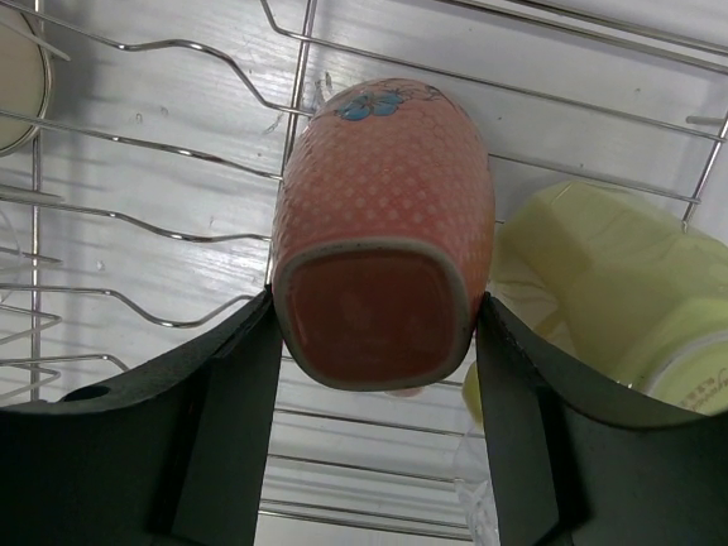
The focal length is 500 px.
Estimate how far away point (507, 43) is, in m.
0.23
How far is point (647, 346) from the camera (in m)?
0.13
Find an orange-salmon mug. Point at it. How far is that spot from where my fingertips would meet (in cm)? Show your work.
Where the fingertips would meet: at (382, 304), depth ≈ 14.9 cm
Orange-salmon mug: at (383, 229), depth ≈ 12.4 cm
Forward = object depth − fingertip depth = 12.4 − 14.9 = -2.5 cm
Right of the fingertips ≈ 0.1 cm
Down from the fingertips ≈ -2.2 cm
Distance = √(forward² + right² + down²) = √((-2.5)² + 0.1² + (-2.2)²) = 3.3 cm
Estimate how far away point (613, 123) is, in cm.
24.6
